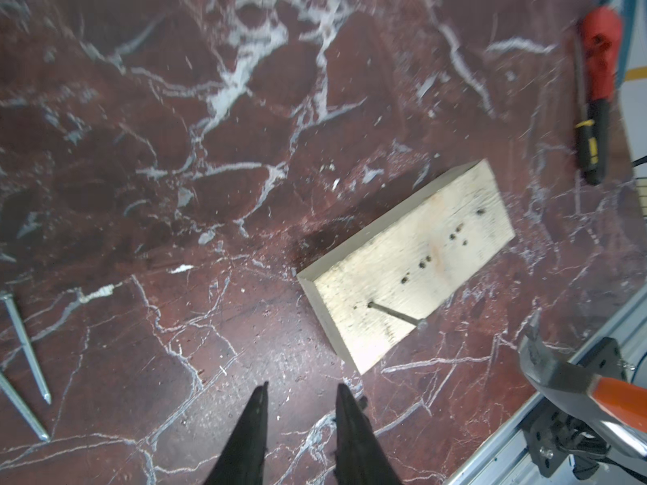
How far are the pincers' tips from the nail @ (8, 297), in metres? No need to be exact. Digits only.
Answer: 0.19
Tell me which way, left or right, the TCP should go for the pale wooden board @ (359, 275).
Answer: right
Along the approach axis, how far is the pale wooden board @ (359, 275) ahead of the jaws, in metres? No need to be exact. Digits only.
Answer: 0.11
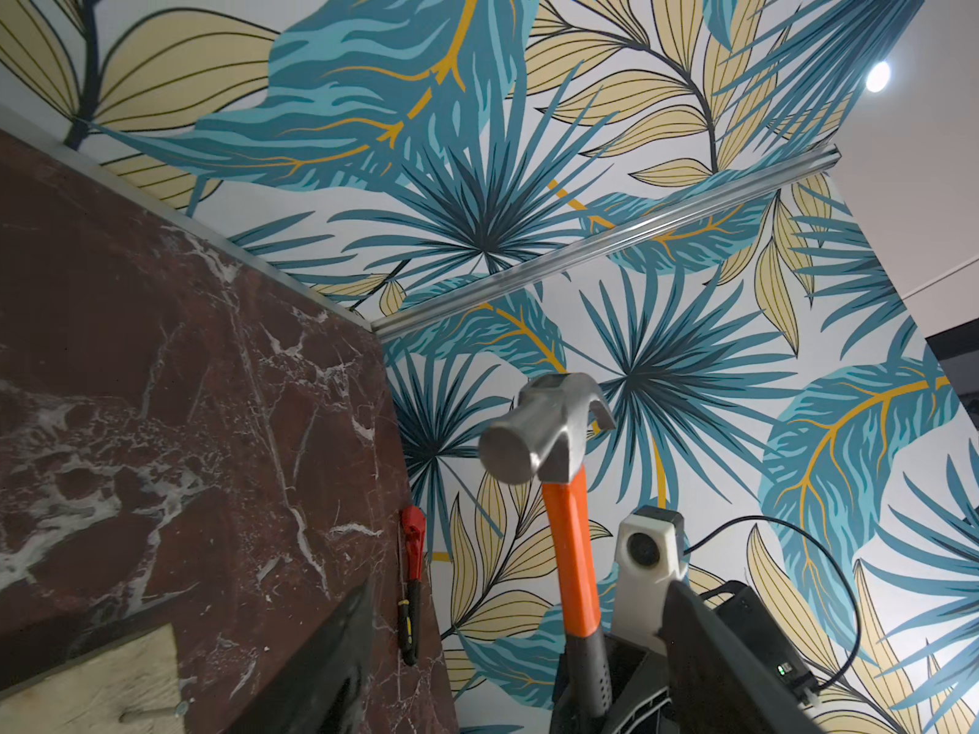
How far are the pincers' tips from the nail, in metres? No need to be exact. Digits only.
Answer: 0.32
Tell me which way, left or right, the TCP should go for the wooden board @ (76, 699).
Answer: left
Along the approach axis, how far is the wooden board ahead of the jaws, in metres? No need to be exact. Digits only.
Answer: 0.06
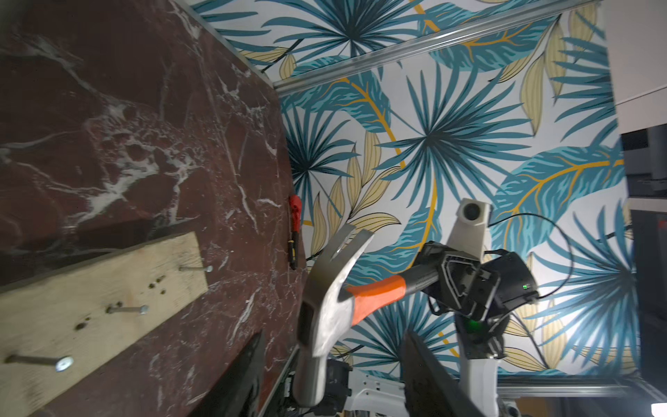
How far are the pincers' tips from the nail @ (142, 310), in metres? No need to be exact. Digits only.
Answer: 0.23
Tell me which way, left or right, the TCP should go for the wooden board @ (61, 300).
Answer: left
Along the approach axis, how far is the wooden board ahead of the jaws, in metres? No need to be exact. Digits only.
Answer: 0.07
